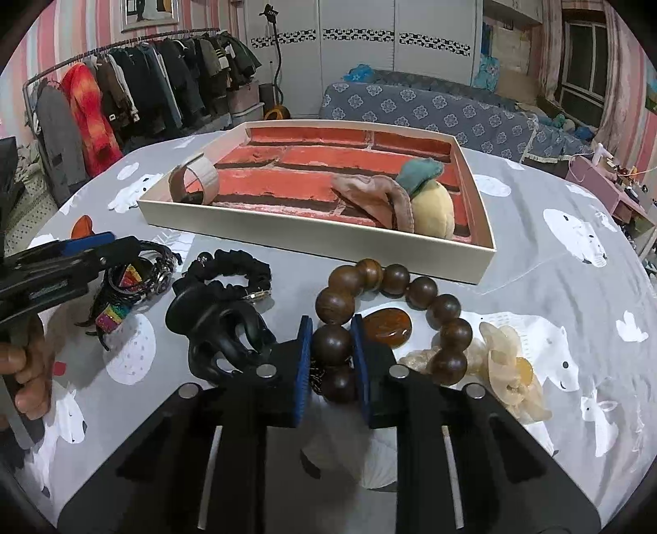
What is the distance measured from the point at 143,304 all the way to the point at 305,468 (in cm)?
16.3

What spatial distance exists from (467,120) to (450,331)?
4.759 feet

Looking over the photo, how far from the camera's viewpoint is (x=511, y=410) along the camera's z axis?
0.086 m

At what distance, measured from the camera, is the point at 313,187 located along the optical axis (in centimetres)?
25.4

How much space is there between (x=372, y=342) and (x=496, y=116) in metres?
1.551

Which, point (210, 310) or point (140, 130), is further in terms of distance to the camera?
point (140, 130)

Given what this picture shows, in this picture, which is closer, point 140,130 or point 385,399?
point 385,399

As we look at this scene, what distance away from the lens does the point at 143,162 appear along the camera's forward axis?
14.81 inches

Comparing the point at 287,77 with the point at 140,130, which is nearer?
the point at 140,130

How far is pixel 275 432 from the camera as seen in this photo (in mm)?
103

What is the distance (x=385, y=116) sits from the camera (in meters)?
1.200

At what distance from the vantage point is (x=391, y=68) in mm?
2409

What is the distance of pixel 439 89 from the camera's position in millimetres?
2091

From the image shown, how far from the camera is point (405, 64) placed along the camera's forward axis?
7.615 ft

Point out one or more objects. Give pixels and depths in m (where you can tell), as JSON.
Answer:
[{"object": "pale translucent clip", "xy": [505, 369], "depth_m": 0.091}, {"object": "black scrunchie", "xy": [234, 267], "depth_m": 0.168}, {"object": "amber stone", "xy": [386, 328], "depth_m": 0.136}, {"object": "grey bear-print tablecloth", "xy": [575, 263]}, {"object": "wooden bead bracelet", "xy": [394, 304]}, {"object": "tray", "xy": [312, 242], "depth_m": 0.179}]

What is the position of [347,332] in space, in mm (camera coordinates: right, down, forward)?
(9, 32, 112)

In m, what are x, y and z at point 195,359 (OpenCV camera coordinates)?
(-0.066, 0.048, 0.107)

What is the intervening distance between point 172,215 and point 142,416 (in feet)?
0.586
